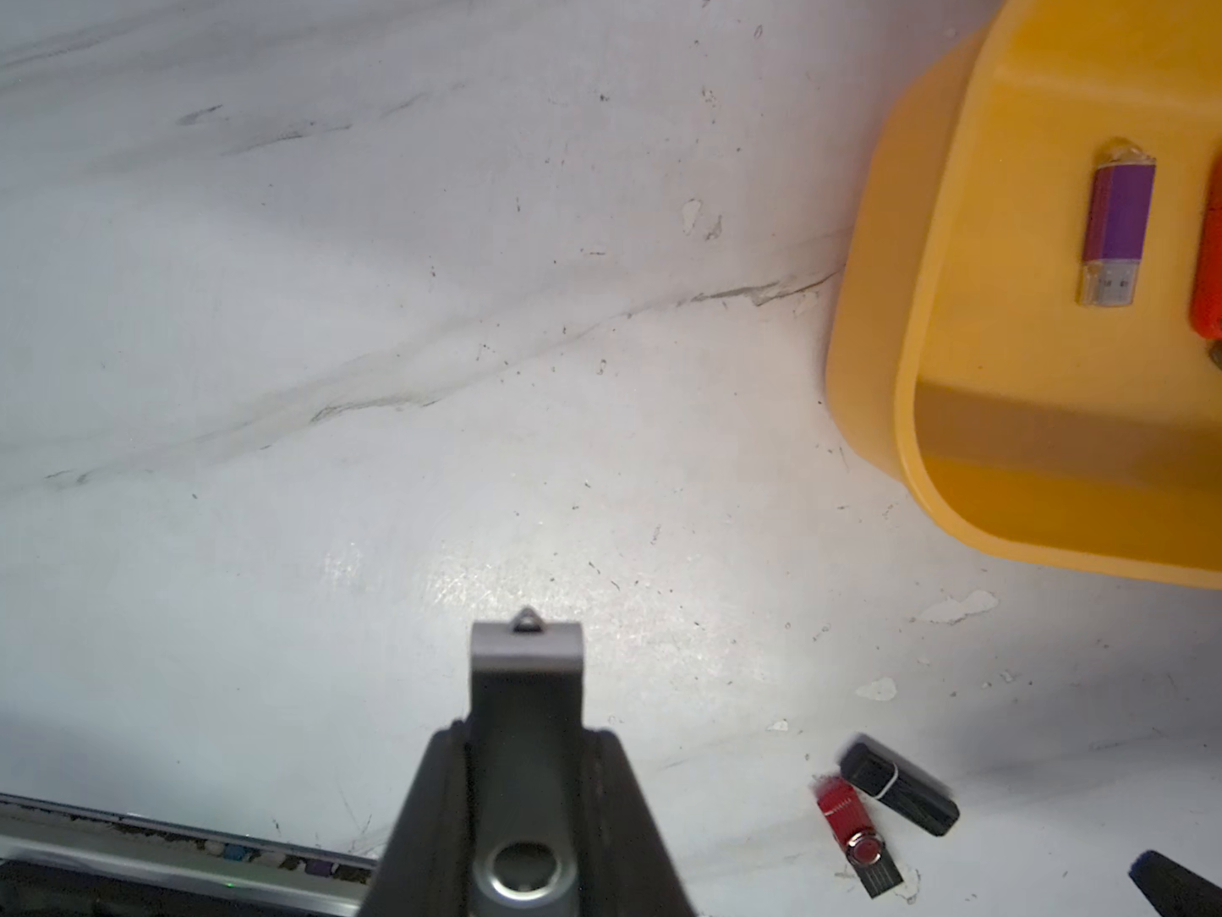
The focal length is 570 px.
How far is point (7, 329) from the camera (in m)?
0.217
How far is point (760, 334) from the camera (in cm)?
22.2
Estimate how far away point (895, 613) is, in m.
0.246
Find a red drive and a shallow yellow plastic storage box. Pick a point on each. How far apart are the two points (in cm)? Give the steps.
Red drive: at (865, 852), depth ≈ 25.5 cm
Shallow yellow plastic storage box: at (1057, 421), depth ≈ 22.8 cm
Offset across the image ≈ 19.0 cm
Depth offset = 25.5 - 22.8 = 2.7 cm
Distance = √(offset across the image² + depth offset²) = √(19.0² + 2.7²) = 19.2 cm
